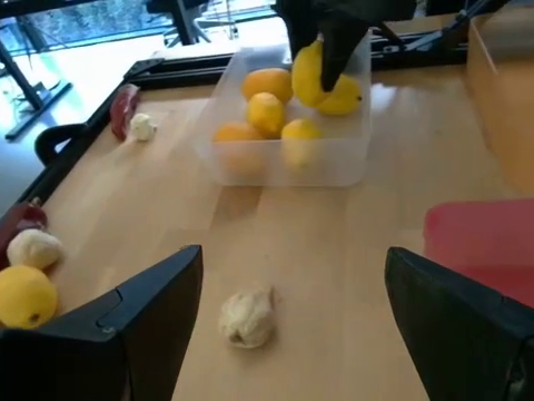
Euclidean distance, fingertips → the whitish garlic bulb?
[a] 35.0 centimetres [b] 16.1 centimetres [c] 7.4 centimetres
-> b
